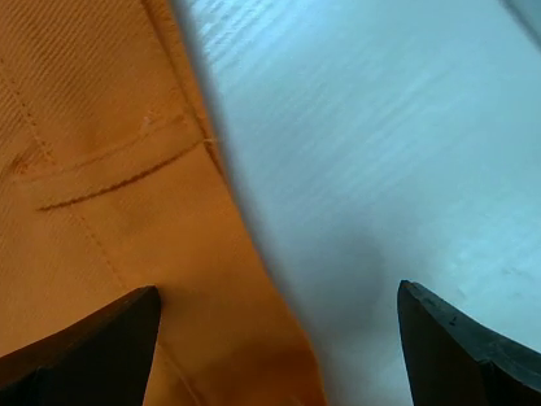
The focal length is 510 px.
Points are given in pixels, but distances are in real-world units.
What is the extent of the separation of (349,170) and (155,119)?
60mm

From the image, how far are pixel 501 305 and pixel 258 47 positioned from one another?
0.113 meters

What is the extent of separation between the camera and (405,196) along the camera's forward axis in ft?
0.525

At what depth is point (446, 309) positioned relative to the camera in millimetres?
117

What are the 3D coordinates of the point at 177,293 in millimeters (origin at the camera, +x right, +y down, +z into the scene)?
(-28, 27, 155)

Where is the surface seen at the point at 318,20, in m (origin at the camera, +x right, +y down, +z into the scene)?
(0.014, -0.054, 0.153)

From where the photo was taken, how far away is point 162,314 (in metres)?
0.154

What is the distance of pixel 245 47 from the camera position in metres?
0.157

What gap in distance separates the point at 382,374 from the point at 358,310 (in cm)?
2.5

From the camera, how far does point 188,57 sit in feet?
0.521

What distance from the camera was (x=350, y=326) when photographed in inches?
6.68

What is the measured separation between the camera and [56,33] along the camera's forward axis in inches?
5.61

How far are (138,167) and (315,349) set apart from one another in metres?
0.083

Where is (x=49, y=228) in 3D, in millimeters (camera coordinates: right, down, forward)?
(-64, 8, 151)

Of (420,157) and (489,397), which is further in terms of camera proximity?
(420,157)

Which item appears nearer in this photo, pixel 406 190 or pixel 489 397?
pixel 489 397

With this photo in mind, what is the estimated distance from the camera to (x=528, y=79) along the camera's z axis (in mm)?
150

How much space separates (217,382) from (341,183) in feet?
0.239

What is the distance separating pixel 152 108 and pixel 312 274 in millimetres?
71

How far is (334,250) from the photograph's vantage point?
0.543ft
